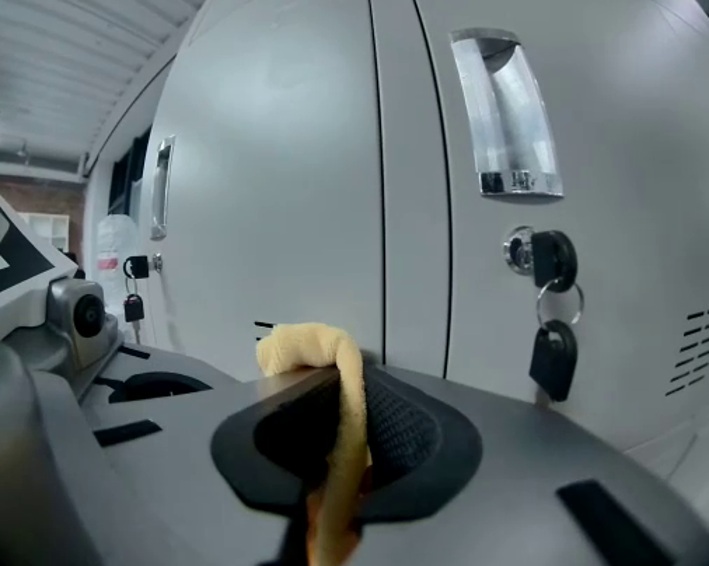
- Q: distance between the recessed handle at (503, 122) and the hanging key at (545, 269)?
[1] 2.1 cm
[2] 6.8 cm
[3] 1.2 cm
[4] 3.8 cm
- 2
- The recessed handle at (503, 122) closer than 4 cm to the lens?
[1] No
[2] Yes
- 1
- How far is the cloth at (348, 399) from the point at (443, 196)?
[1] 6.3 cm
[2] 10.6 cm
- 2
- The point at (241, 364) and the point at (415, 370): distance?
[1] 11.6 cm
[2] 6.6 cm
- 1
